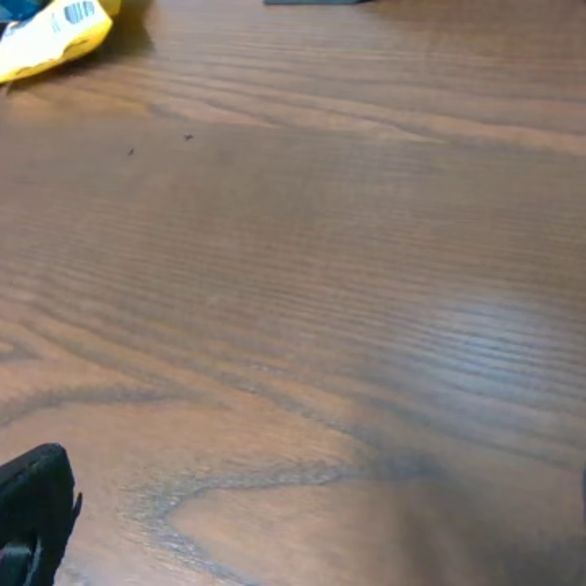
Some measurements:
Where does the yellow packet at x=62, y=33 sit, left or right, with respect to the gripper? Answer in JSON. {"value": "left"}
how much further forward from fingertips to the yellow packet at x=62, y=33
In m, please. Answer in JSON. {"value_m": 0.340}
